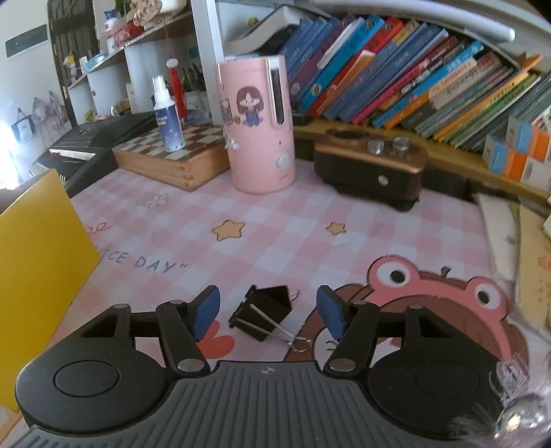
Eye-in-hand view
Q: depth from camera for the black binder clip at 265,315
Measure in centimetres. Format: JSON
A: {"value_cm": 14.7}
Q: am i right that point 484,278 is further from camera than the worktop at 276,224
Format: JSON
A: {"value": false}
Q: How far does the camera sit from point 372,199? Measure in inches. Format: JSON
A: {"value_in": 10.8}
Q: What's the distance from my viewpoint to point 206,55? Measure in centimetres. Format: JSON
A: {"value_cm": 35.6}
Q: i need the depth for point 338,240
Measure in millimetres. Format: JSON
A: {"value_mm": 232}
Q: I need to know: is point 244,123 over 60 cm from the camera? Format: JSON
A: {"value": false}
